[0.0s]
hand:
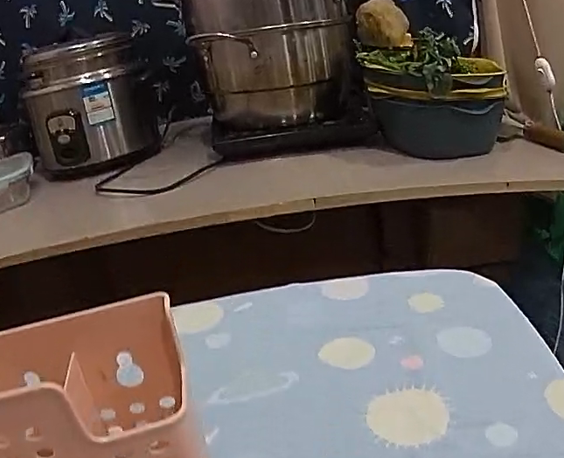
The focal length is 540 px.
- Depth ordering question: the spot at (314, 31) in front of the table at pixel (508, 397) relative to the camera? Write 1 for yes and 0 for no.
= 0
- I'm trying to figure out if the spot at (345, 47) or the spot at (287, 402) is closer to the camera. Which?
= spot at (287, 402)
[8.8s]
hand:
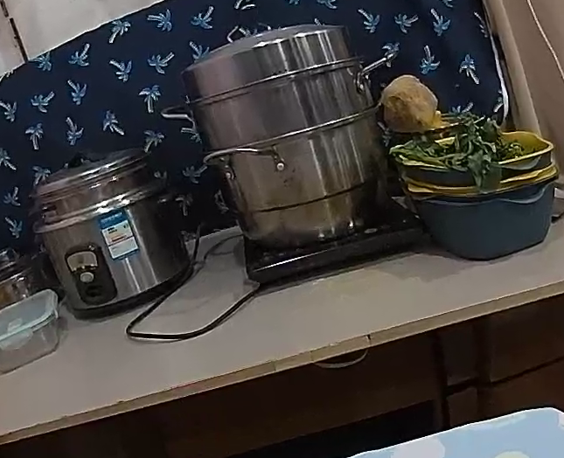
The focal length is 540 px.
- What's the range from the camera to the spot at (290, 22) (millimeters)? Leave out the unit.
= 1091
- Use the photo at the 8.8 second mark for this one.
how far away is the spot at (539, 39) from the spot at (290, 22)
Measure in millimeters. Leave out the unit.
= 504
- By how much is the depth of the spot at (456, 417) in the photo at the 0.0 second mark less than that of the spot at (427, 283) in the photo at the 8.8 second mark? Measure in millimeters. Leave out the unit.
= 351
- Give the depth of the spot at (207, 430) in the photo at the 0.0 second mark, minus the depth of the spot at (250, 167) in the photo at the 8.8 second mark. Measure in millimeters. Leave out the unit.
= -424
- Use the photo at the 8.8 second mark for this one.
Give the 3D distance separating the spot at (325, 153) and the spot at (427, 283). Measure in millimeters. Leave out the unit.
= 236
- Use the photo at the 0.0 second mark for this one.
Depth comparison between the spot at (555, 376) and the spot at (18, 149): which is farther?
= spot at (18, 149)
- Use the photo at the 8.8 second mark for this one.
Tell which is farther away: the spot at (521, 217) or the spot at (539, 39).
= spot at (539, 39)
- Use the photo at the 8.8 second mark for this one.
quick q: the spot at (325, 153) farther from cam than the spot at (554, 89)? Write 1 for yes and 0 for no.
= 0
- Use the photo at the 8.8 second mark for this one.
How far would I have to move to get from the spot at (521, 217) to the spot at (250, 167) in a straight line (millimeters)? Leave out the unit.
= 393
